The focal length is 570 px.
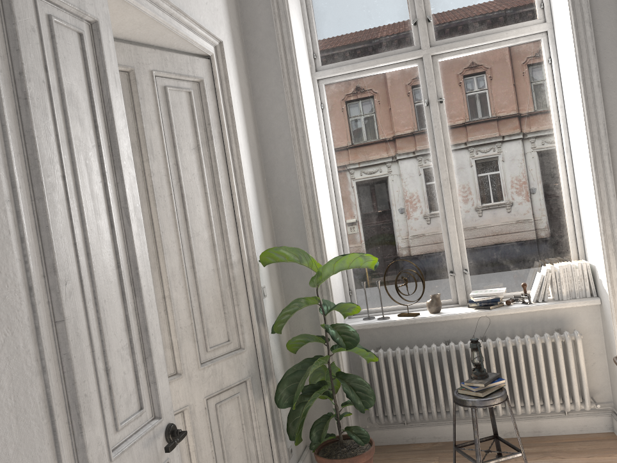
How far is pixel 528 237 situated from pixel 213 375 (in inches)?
99.4

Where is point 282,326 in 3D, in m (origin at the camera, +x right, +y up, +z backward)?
(-0.16, -0.58, -3.49)

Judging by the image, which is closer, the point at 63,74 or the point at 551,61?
the point at 63,74

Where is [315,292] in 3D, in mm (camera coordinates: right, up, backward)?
(48, -436, -4062)

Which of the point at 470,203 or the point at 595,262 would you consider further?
the point at 470,203

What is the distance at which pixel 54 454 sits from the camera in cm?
169

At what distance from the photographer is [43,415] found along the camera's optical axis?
1.67 m

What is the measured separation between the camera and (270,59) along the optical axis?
404 cm

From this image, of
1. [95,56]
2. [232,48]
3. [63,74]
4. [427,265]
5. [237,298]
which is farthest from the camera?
[427,265]

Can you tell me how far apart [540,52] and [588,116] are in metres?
0.78

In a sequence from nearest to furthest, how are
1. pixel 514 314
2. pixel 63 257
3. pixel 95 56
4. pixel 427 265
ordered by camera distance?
pixel 63 257, pixel 95 56, pixel 514 314, pixel 427 265

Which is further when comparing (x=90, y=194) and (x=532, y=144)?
(x=532, y=144)

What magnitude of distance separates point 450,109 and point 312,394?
2319 millimetres

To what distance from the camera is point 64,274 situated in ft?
5.98

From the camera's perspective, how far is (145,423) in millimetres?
2184

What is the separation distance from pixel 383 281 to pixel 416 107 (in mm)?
1352

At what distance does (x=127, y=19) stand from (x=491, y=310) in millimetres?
2961

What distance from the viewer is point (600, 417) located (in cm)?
393

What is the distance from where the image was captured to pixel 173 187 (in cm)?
307

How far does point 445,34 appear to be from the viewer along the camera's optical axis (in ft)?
14.0

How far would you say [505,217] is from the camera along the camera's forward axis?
167 inches

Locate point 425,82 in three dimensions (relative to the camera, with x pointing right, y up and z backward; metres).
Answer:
(0.88, 1.12, -4.30)

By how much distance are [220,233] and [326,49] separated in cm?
195
